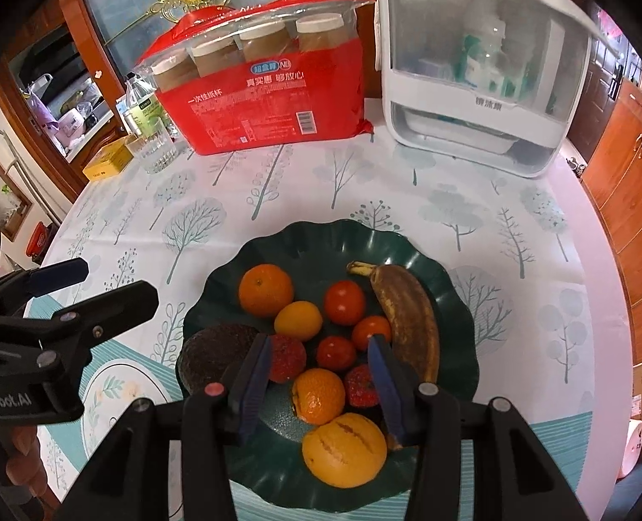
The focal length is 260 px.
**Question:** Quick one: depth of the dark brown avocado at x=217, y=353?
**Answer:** 0.155 m

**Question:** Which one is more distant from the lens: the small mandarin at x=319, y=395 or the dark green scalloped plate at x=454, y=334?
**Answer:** The dark green scalloped plate

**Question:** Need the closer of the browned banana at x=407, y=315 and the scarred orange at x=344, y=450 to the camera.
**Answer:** The scarred orange

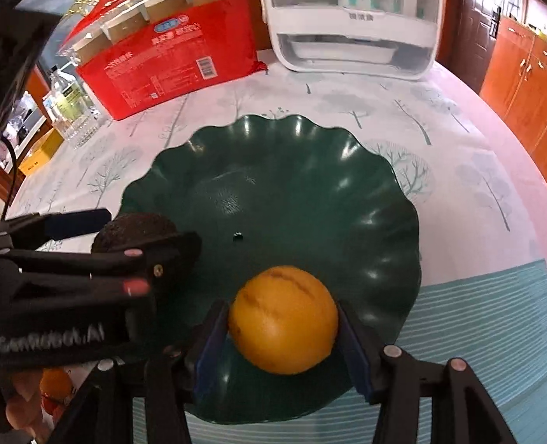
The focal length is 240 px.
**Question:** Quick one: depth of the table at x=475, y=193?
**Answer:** 0.167 m

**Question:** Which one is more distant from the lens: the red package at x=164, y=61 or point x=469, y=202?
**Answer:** The red package at x=164, y=61

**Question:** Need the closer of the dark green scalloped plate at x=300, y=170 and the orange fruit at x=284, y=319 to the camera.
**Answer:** The orange fruit

